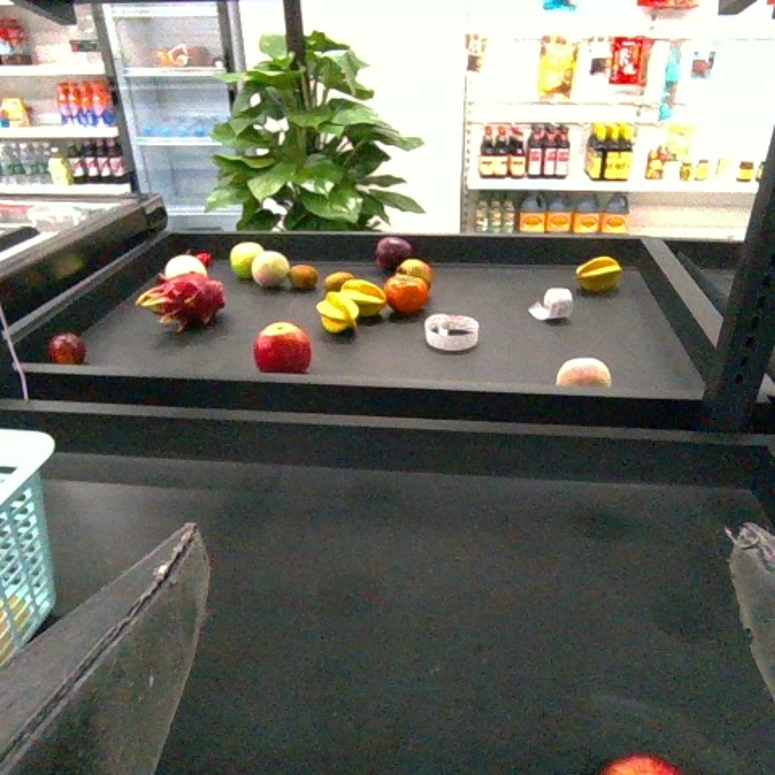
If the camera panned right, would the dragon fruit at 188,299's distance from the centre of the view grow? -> yes
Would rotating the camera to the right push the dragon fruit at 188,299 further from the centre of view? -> yes
